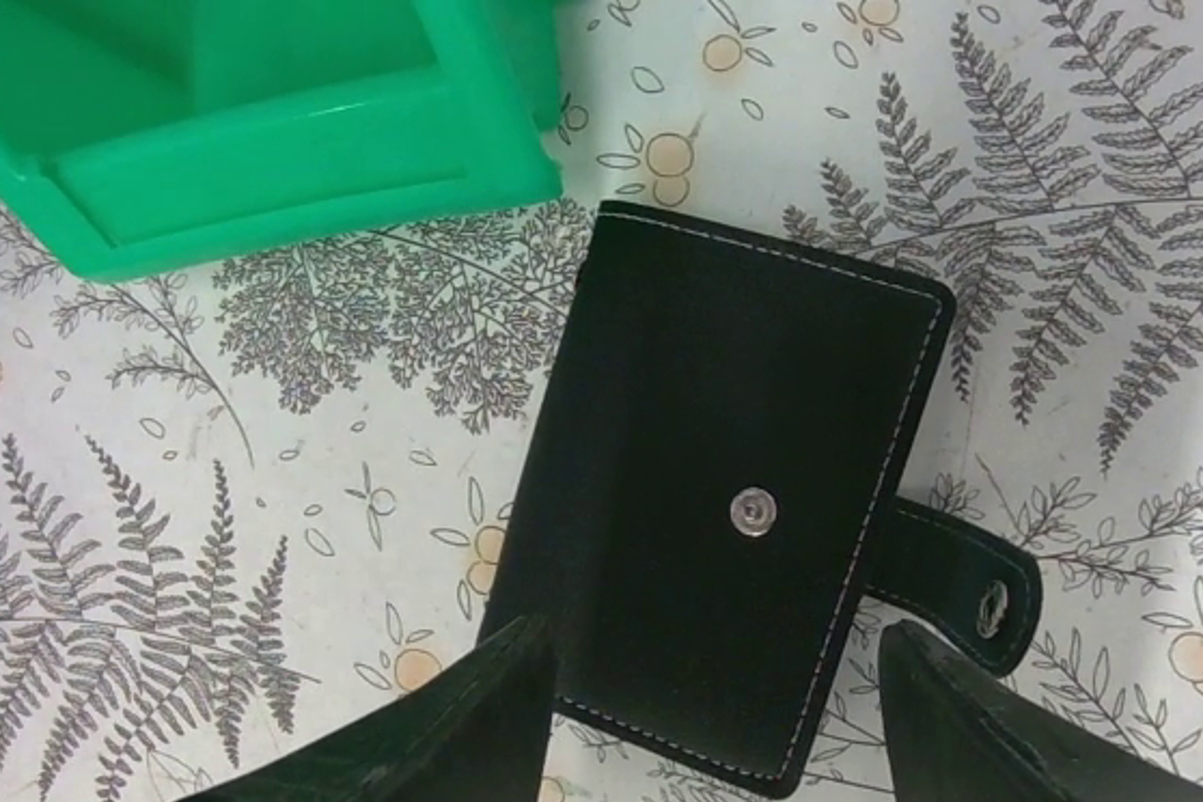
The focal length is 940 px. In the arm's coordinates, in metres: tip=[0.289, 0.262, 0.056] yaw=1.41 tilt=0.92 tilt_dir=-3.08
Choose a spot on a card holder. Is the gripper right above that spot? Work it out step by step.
Card holder: pixel (714, 522)
Spot straight below the gripper: (765, 623)
Gap right in the picture ≈ -0.010 m
Gap up in the picture ≈ 0.020 m
Picture right, in the arm's axes = (cos(yaw), sin(yaw)) = (cos(1.41), sin(1.41)) = (0.160, 0.987)
Picture up, in the arm's axes = (-sin(yaw), cos(yaw)) = (-0.987, 0.160)
Move = gap right × picture right + gap up × picture up = -0.010 × (0.160, 0.987) + 0.020 × (-0.987, 0.160) = (-0.021, -0.007) m
Goal = tip + move = (0.289, 0.262) + (-0.021, -0.007) = (0.268, 0.255) m
Length of the move = √((-0.021)² + (-0.007)²) = 0.022 m
Lined up (within 0.02 m)? 0.022 ≥ 0.02, so no
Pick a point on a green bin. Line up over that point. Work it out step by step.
Green bin: pixel (195, 130)
Spot straight below the gripper: (765, 623)
Gap right in the picture ≈ -0.109 m
Gap up in the picture ≈ 0.099 m
Picture right, in the arm's axes = (cos(yaw), sin(yaw)) = (cos(1.41), sin(1.41)) = (0.160, 0.987)
Picture up, in the arm's axes = (-sin(yaw), cos(yaw)) = (-0.987, 0.160)
Move = gap right × picture right + gap up × picture up = -0.109 × (0.160, 0.987) + 0.099 × (-0.987, 0.160) = (-0.115, -0.092) m
Goal = tip + move = (0.289, 0.262) + (-0.115, -0.092) = (0.174, 0.170) m
Length of the move = √((-0.115)² + (-0.092)²) = 0.147 m
Already lined up (within 0.02 m)? 0.147 ≥ 0.02, so no
